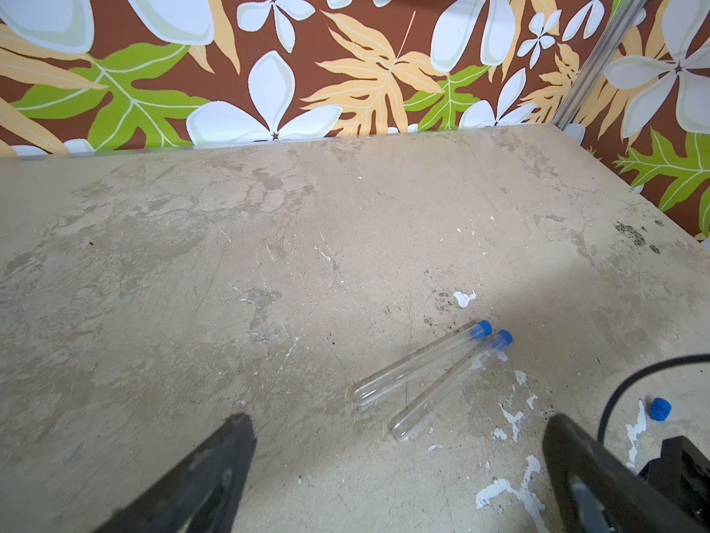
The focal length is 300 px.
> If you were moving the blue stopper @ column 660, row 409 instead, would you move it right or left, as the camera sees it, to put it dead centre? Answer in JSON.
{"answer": "left"}
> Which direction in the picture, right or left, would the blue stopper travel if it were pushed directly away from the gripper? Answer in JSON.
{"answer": "right"}
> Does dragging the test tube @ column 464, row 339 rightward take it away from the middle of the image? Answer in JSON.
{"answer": "yes"}
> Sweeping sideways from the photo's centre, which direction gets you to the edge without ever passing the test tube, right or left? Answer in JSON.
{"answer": "left"}
